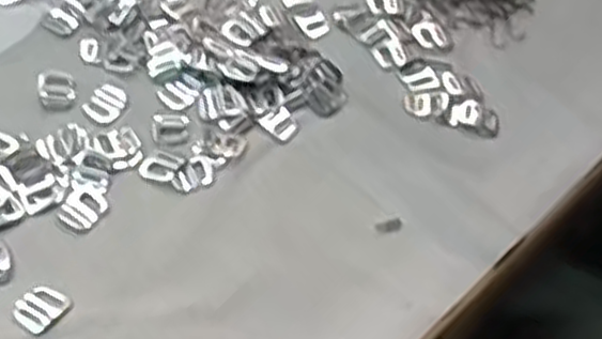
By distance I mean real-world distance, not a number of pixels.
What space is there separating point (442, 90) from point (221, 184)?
0.205 meters

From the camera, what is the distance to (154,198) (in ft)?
1.886

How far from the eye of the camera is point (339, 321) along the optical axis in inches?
21.52

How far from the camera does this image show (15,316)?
0.501 m

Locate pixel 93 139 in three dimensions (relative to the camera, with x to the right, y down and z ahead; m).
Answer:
(-0.149, -0.022, 0.595)

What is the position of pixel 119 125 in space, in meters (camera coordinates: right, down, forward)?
(-0.133, -0.032, 0.607)

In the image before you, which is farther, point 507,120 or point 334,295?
point 507,120

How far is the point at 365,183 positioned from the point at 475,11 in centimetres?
22.0

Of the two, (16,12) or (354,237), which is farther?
(16,12)

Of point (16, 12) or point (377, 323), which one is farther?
point (16, 12)

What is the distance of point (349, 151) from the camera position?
0.641 metres

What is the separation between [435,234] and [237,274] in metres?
0.146

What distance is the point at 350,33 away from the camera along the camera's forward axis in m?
0.711

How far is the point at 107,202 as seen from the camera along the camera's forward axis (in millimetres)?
565

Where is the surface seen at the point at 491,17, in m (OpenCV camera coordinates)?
(0.161, -0.129, 0.751)

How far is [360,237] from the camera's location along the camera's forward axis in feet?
1.924

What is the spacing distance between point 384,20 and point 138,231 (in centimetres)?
29.7

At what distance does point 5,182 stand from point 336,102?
0.258 meters

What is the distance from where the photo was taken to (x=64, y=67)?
63.8 cm

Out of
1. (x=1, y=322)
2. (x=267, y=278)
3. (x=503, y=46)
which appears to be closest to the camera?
(x=1, y=322)

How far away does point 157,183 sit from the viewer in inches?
22.94

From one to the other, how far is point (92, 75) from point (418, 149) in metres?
0.255

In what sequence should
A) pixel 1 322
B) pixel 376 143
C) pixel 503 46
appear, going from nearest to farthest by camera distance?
pixel 1 322
pixel 376 143
pixel 503 46
